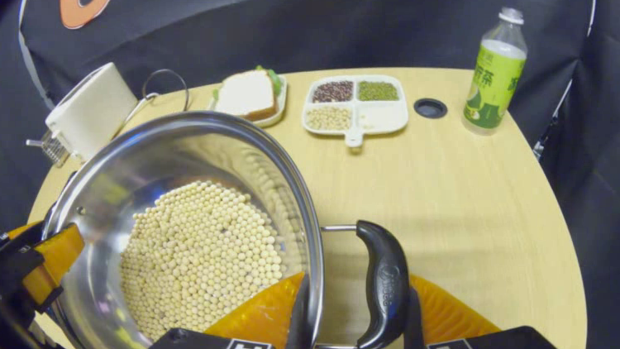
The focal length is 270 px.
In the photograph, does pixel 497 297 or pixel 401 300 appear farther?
pixel 497 297

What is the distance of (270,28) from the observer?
0.539 metres

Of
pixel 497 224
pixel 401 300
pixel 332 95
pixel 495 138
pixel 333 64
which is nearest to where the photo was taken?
pixel 401 300

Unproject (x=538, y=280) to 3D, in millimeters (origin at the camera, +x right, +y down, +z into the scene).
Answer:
(245, 137, 188)

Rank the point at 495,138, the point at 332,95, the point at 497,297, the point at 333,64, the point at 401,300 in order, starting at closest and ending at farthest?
the point at 401,300 → the point at 497,297 → the point at 495,138 → the point at 332,95 → the point at 333,64

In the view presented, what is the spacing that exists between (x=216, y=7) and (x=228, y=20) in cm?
5.4

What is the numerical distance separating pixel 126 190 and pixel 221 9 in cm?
52.5

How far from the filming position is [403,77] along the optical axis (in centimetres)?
46.2

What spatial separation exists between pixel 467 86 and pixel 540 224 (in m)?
0.328

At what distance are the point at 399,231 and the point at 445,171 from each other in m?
0.113

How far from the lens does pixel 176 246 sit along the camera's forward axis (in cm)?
21.1

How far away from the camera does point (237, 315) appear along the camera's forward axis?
0.306 ft

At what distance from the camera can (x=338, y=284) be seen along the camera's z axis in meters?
0.249

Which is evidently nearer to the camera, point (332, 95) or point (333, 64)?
point (332, 95)

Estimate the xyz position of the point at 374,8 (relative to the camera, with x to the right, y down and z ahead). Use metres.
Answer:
(0.131, -0.428, 0.480)

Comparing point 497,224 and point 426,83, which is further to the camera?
point 426,83

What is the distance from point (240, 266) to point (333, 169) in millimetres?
200

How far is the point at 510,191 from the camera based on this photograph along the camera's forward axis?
0.268m

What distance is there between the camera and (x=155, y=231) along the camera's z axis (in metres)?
0.222

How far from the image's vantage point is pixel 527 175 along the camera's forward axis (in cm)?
27.5

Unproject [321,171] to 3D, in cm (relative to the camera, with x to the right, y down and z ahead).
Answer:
(1.6, -0.4, 34.9)

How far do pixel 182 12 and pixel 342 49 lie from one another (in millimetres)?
425

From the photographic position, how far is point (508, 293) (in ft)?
0.634
